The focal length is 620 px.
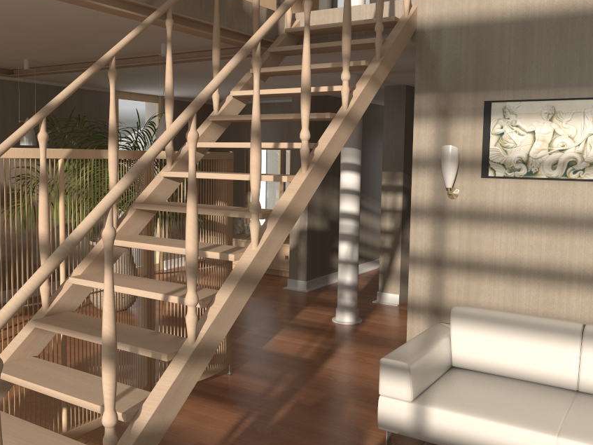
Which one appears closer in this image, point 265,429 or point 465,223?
point 265,429

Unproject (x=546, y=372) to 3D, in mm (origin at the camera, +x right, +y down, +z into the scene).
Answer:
(1368, 819, 3424)

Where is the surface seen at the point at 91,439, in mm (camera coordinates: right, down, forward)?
(-1165, 1232, 3555)

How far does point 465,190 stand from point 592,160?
2.55ft

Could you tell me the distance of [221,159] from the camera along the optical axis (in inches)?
167

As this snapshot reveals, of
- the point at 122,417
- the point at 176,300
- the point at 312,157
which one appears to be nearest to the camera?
the point at 122,417

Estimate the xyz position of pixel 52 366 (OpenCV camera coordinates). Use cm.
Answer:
(-109, 64, 278)

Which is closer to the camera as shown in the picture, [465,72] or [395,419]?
[395,419]

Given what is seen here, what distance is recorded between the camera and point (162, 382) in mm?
2393

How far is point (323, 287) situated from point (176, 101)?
11.1 ft

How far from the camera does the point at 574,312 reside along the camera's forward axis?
380cm

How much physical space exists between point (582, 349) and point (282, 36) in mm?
2869

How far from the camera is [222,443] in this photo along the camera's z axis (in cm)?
353

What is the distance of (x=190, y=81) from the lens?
6.66m

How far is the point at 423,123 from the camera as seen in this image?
165 inches

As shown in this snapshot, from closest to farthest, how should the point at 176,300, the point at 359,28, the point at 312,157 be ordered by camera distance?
1. the point at 176,300
2. the point at 312,157
3. the point at 359,28

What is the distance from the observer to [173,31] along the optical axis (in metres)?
4.30

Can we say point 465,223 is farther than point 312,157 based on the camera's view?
Yes

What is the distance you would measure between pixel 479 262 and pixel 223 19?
2.34m

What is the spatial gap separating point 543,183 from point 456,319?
1.00 m

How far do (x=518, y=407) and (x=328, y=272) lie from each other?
4.88m

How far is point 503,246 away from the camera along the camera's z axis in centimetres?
399

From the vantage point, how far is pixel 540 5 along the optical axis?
12.3 feet
